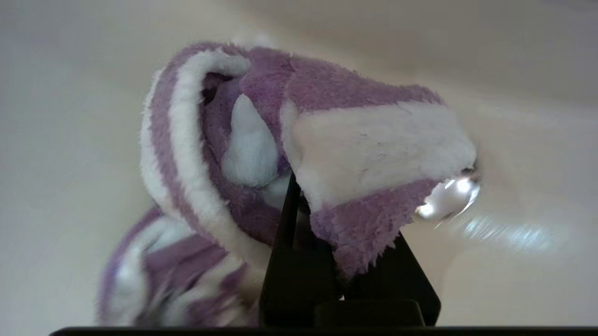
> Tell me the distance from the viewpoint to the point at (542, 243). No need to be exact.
It's 24 centimetres away.
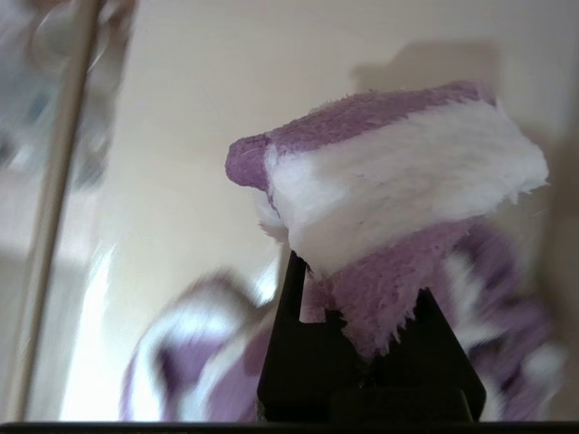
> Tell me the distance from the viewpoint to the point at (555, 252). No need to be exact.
It's 17 centimetres away.
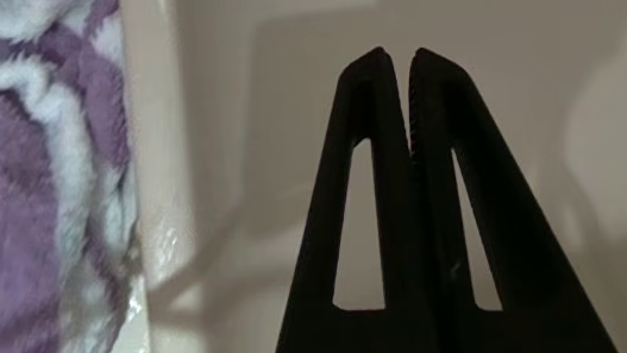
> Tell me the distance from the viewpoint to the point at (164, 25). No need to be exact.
It's 22 centimetres away.
